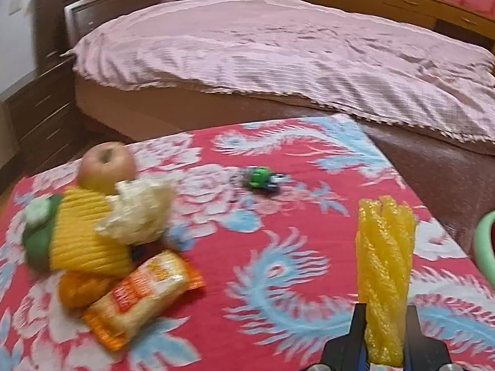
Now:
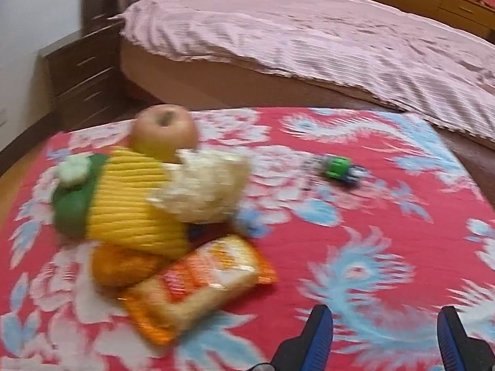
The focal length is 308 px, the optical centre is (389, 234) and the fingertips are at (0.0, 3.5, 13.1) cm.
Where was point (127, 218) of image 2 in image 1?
[81, 246]
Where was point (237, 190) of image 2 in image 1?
[165, 211]
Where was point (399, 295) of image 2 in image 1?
[315, 287]
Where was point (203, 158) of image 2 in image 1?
[135, 187]
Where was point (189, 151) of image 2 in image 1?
[125, 182]
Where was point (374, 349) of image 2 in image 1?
[292, 338]
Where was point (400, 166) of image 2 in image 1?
[322, 167]
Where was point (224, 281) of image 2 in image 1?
[159, 291]
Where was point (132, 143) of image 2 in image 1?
[81, 181]
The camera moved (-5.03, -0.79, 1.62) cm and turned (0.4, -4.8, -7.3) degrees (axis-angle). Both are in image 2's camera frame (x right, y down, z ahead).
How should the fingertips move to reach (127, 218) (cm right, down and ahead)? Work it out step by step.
In image 1: (81, 246)
Lens distortion: too large to triangulate
Depth ~ 14.3 cm
Right of the camera ~ -16.8 cm
Down from the camera ~ -1.1 cm
Offset = (right, down, depth) - fingertips = (-16.8, -1.1, 14.3) - (0.0, 3.5, 13.1) = (-16.8, -4.6, 1.2) cm
Between the fingers? no
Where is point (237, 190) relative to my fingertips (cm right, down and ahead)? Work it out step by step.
In image 1: (165, 211)
Lens distortion: too large to triangulate
Depth ~ 18.4 cm
Right of the camera ~ -10.0 cm
Down from the camera ~ -2.9 cm
Offset = (right, down, depth) - fingertips = (-10.0, -2.9, 18.4) - (0.0, 3.5, 13.1) = (-10.0, -6.4, 5.3) cm
Between the fingers? no
